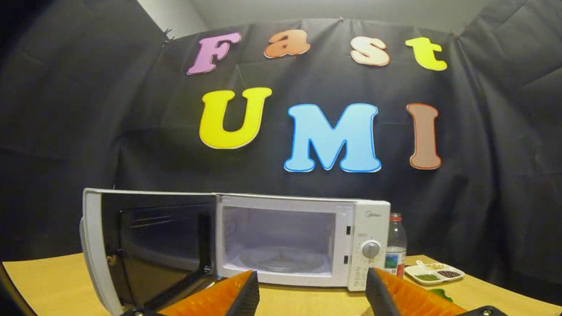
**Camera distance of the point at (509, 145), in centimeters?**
~55.3 cm.

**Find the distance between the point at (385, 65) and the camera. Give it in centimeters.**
~89.4 cm.

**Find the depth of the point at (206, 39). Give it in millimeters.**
~1146 mm.

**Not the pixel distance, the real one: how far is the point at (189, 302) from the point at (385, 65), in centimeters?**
~110.9 cm.

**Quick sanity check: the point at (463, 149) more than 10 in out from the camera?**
Yes.

